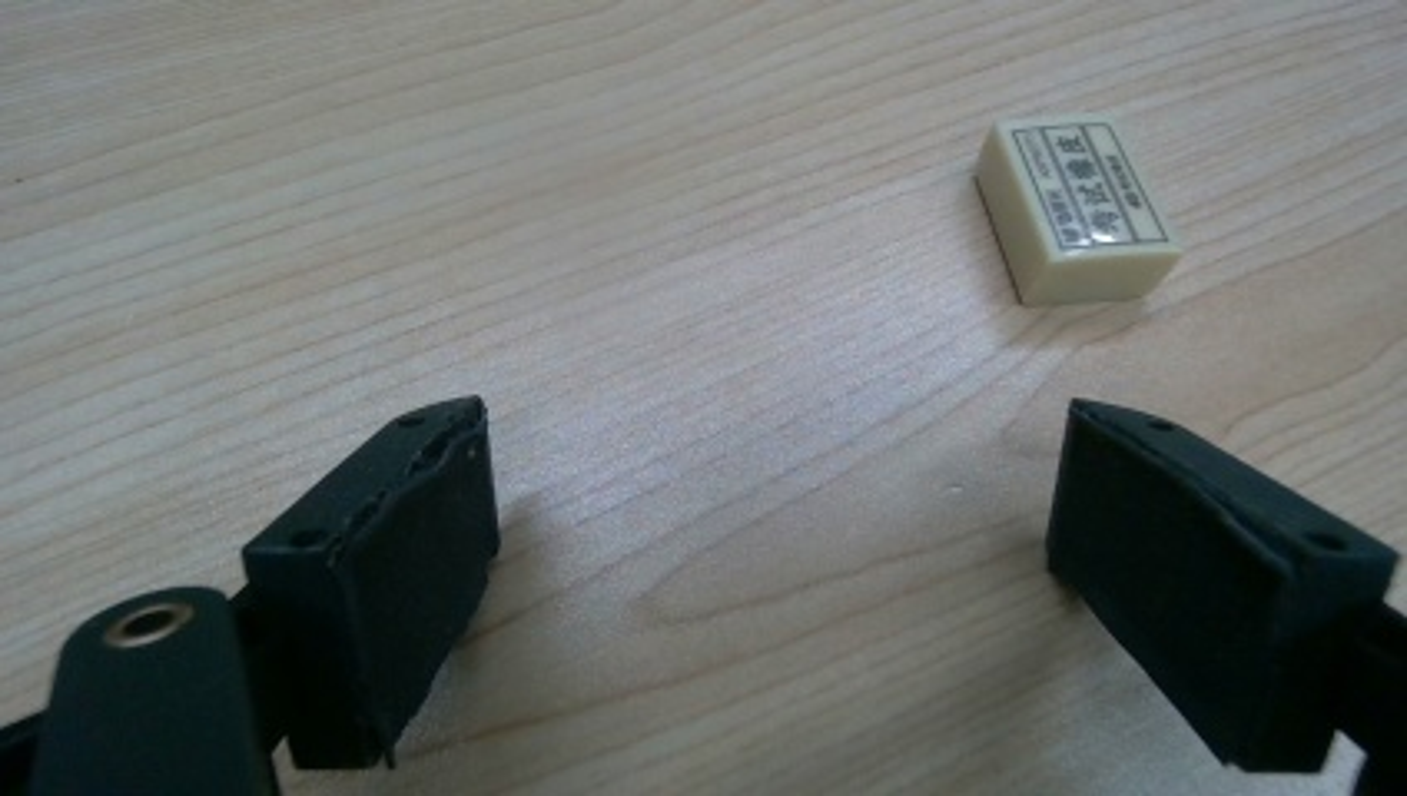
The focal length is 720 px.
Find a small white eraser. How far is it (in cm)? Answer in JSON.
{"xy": [1093, 250], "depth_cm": 11.2}
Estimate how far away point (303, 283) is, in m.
0.125
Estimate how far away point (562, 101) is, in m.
0.147
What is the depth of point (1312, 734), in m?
0.063
